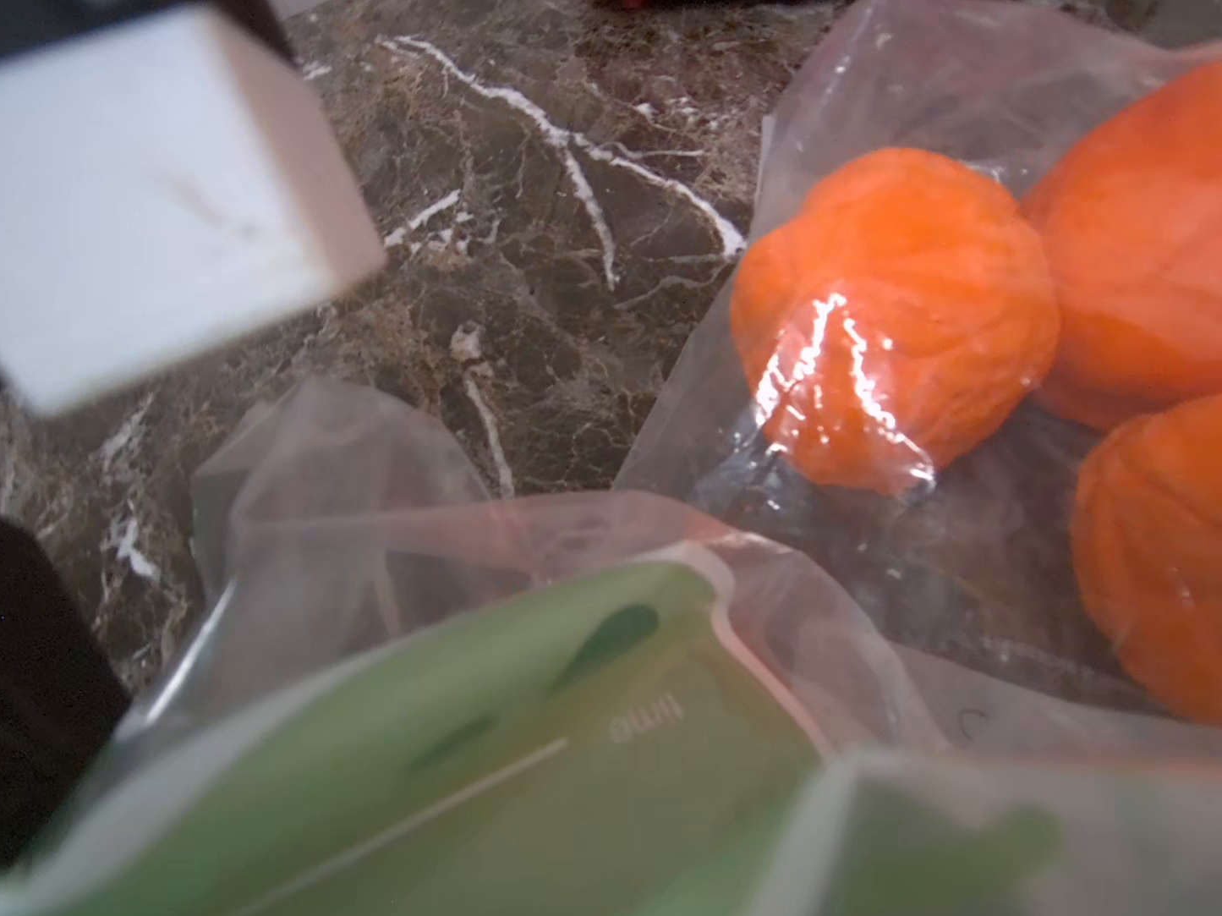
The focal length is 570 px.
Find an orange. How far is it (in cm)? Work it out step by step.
Location: (890, 302)
Edge pixels: (795, 217), (994, 429)
Size in pixels = √((994 - 795)² + (429 - 217)²) = 291 px
Physical size ≈ 5.9 cm
Depth = focal length × physical size / size in pixels = 570 × 5.9 / 291 = 11.6 cm
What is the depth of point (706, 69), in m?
0.26
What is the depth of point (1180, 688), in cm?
10.2
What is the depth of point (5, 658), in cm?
7.6
